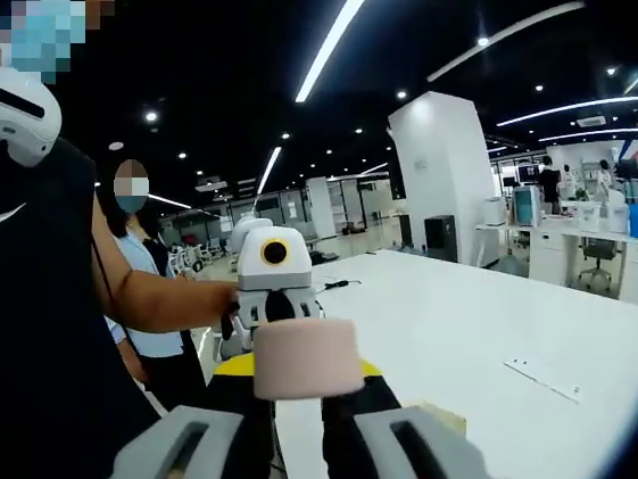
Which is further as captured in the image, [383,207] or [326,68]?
[383,207]

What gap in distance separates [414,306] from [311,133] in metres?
3.942

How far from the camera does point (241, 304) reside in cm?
23.5

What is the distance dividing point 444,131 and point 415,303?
8.559 feet

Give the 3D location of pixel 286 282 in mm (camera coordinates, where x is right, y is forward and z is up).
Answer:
(-34, 243, -45)

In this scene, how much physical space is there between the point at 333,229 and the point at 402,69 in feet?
13.491

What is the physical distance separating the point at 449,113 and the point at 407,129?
0.731m

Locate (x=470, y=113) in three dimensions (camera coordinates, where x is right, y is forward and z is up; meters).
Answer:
(2.295, 2.704, 1.893)

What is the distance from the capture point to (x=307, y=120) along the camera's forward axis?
11.696 ft

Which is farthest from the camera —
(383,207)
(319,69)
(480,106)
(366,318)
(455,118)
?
(383,207)

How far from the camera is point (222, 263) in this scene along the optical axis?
6.301 m

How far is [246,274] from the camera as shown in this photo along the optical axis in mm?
235

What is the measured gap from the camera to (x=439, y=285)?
107.6 cm

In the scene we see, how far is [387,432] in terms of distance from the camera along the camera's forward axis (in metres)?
0.048

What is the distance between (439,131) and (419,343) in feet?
9.464

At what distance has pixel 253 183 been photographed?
5850mm

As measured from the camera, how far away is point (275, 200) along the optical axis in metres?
5.890

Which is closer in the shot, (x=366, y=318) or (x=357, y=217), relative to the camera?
(x=366, y=318)

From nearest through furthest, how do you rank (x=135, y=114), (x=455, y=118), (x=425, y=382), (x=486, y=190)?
(x=425, y=382)
(x=135, y=114)
(x=455, y=118)
(x=486, y=190)

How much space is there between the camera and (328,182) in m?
5.866

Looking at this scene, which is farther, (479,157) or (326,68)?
(479,157)

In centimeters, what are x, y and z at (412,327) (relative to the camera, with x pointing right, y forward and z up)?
(33.5, 76.5, -30.5)

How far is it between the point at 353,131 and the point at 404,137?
1.280m
